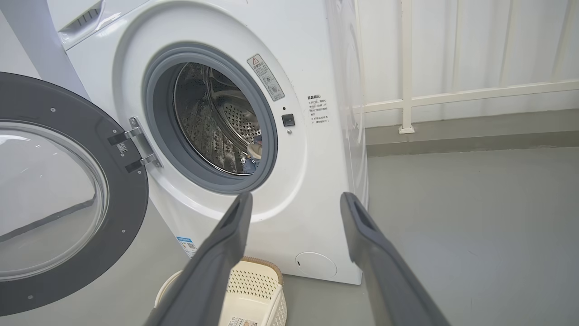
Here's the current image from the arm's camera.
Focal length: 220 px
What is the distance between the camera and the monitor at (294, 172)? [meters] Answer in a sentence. No monitor in view, so I can't say.
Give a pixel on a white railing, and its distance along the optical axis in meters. (452, 94), 0.968 metres
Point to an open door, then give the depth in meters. (54, 194), 0.420 metres
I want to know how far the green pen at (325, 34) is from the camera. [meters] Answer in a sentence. I can't find the green pen in this picture.
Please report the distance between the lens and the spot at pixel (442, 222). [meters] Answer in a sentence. It's 0.677 metres away.
